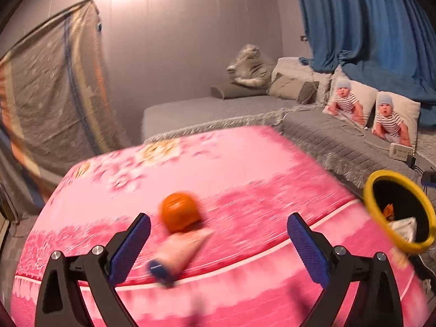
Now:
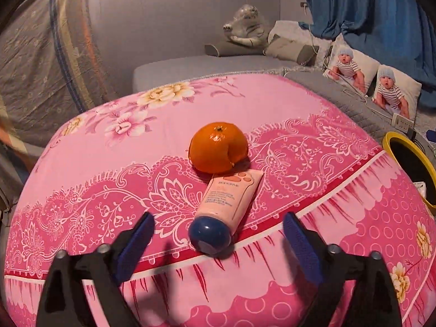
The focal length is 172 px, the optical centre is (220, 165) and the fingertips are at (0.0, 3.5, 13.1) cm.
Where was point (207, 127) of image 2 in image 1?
[169, 198]
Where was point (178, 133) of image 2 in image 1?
[159, 192]
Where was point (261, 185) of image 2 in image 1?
[207, 241]
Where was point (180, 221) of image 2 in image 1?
[146, 260]
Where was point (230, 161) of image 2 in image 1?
[183, 224]
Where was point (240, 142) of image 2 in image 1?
[191, 210]
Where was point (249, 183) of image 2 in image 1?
[195, 240]
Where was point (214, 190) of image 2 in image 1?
[168, 244]
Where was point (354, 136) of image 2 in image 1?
[315, 193]
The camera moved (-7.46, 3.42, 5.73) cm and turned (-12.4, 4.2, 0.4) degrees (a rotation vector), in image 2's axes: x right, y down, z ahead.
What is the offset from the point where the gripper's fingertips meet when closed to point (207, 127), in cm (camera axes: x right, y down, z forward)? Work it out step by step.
Same point in image 1: (169, 198)
Lens distortion: small
Without the rotation = (169, 198) rotated by (12.4, -4.2, -0.4) degrees = (156, 161)
Parallax in x = 156 − 207 = -51 px
Pixels from centre = 156 − 220 = -64 px
Depth = (focal length × move right − pixels from centre × move ahead) / parallax = (172 × (-7.46) − (-64) × 5.73) / (-51) = (-1283.12 − (-366.72)) / (-51) = -916.4 / (-51) = 18.0 cm
Right of the camera = (x − centre x) × depth / focal length = (207 − 220) × 18.0 / 172 = -1.4 cm
Down from the camera = (y − centre y) × depth / focal length = (127 − 165) × 18.0 / 172 = -4.0 cm
Offset = (right, down, depth) − fingertips = (-1.4, -4.0, 18.0) − (0.0, 3.5, 13.1) = (-1.4, -7.5, 4.9) cm
Would the fingertips close on that exact spot? no
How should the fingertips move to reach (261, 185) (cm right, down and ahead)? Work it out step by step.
Same point in image 1: (207, 241)
Lens distortion: small
Without the rotation = (207, 241) rotated by (12.4, -4.2, -0.4) degrees = (196, 200)
Parallax in x = 196 − 261 = -65 px
Pixels from centre = 196 − 220 = -24 px
Depth = (focal length × move right − pixels from centre × move ahead) / parallax = (172 × (-7.46) − (-24) × 5.73) / (-65) = (-1283.12 − (-137.52)) / (-65) = -1145.6 / (-65) = 17.6 cm
Right of the camera = (x − centre x) × depth / focal length = (261 − 220) × 17.6 / 172 = 4.2 cm
Down from the camera = (y − centre y) × depth / focal length = (185 − 165) × 17.6 / 172 = 2.0 cm
Offset = (right, down, depth) − fingertips = (4.2, 2.0, 17.6) − (0.0, 3.5, 13.1) = (4.2, -1.5, 4.5) cm
Would the fingertips close on that exact spot? no
